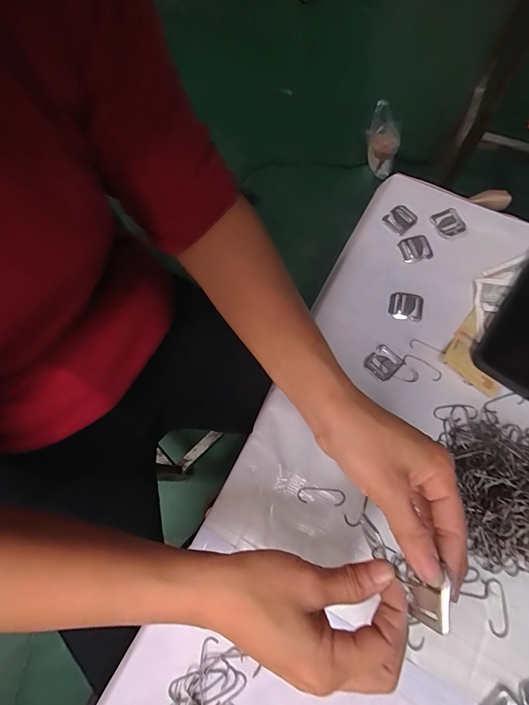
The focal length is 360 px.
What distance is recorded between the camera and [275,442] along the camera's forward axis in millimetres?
350

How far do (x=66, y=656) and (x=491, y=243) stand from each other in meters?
1.485

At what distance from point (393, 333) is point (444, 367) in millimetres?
59

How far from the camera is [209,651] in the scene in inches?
11.96

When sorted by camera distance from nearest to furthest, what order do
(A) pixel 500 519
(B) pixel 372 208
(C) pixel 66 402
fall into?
1. (A) pixel 500 519
2. (C) pixel 66 402
3. (B) pixel 372 208

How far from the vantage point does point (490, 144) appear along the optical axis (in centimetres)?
105.7

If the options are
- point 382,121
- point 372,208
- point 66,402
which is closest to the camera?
point 66,402

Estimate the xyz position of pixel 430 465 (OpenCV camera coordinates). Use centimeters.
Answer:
(9.9, 6.7, 21.6)

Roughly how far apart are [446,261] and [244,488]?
12.48 inches

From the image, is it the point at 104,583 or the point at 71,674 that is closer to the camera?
the point at 104,583

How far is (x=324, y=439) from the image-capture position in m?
0.236

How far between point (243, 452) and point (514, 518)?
0.231 meters

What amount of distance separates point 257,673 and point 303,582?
0.170 metres

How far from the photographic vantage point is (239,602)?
19.3cm

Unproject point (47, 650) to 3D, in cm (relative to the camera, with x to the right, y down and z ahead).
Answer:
(-63.8, 87.6, 106.6)

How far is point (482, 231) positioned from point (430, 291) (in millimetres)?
103

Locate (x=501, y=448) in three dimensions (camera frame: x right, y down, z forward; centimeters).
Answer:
(20.6, 8.4, 31.6)

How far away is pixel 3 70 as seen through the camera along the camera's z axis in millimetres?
146

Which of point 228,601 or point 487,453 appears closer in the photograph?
point 228,601

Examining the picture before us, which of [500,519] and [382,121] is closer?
[500,519]

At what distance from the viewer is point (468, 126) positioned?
1.046 metres

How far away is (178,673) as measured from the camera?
0.986ft

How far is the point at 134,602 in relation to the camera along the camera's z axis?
202 millimetres
